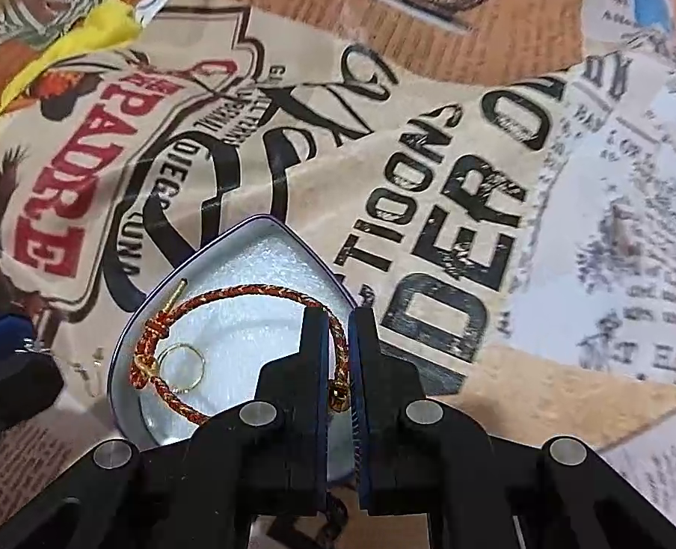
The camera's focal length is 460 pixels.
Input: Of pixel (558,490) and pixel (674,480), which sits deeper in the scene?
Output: Pixel (674,480), I'd say.
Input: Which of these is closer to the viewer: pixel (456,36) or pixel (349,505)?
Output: Pixel (349,505) is closest.
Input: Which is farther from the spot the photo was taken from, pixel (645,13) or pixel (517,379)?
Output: It would be pixel (645,13).
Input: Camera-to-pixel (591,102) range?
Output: Pixel (591,102) sits about 0.218 meters away.
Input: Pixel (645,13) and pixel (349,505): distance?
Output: It comes to 0.497 meters.
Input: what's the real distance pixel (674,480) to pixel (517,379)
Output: I get 0.078 meters.
